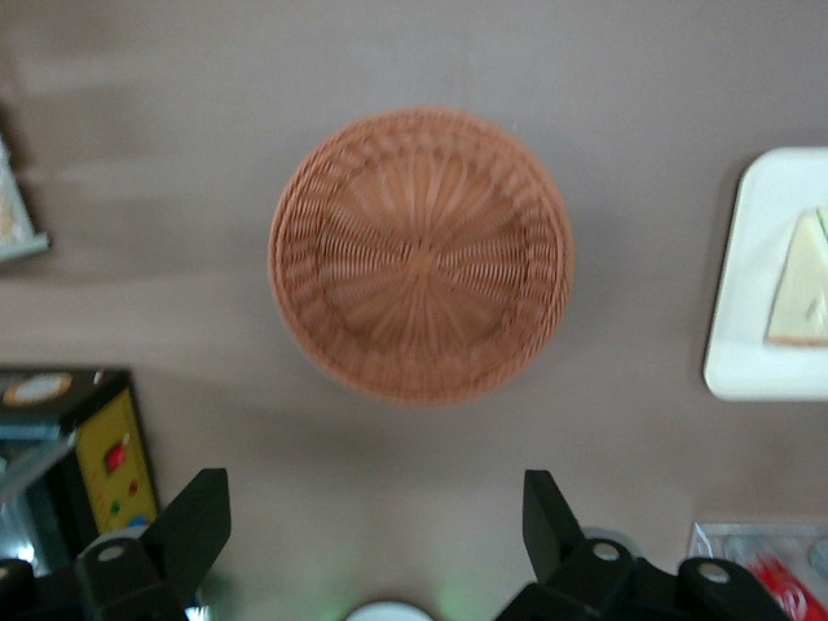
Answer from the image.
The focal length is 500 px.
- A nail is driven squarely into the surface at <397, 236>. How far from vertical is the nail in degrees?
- 5 degrees.
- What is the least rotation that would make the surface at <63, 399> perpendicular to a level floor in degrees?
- 0 degrees.
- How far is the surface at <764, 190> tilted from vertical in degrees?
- 89 degrees.
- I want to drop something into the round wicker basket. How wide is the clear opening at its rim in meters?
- 0.275 metres.
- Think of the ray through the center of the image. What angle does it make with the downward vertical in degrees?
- 19 degrees.
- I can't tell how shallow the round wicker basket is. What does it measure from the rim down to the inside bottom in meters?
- 0.048 metres.
